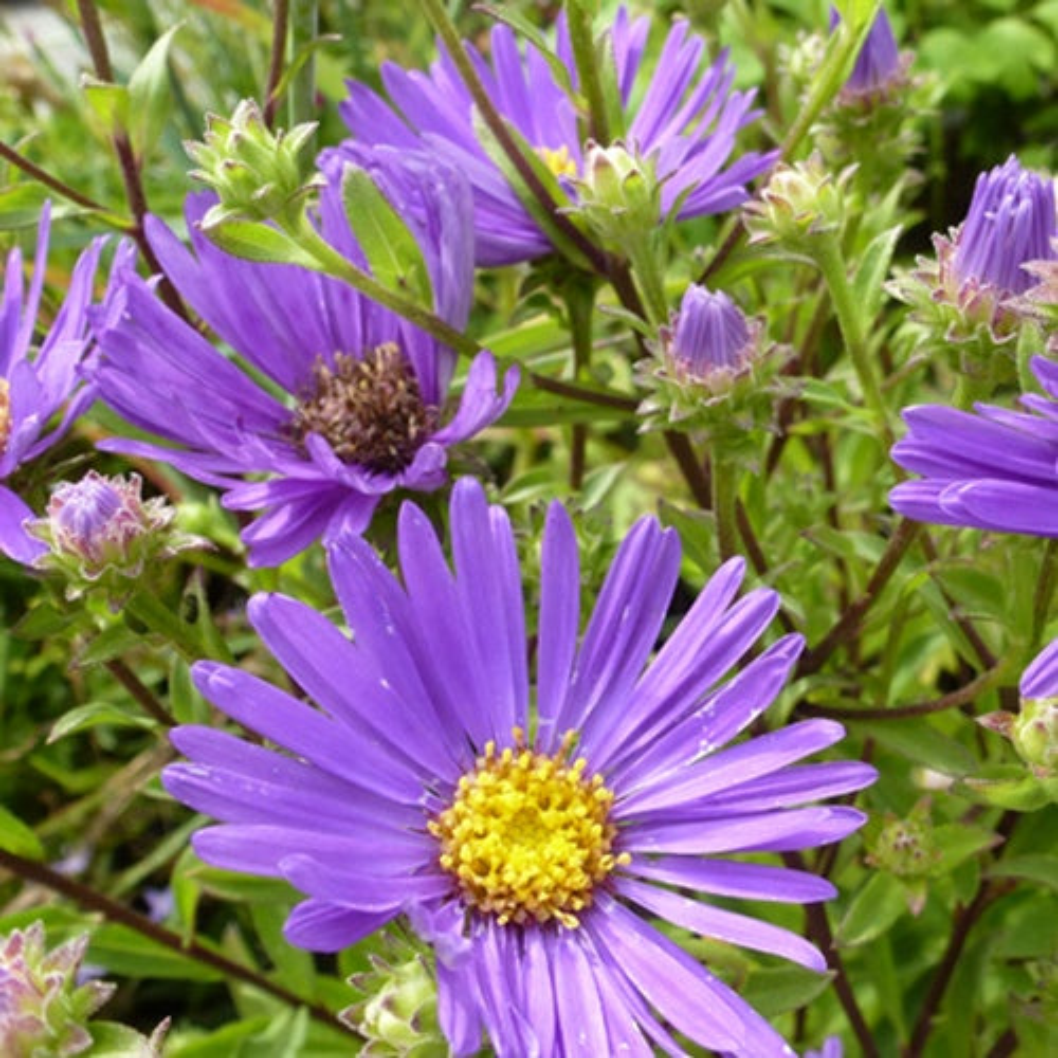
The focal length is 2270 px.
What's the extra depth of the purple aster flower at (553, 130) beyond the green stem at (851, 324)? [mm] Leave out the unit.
35

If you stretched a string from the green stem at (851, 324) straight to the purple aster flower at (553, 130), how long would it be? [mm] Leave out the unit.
48

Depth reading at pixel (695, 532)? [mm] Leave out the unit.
185

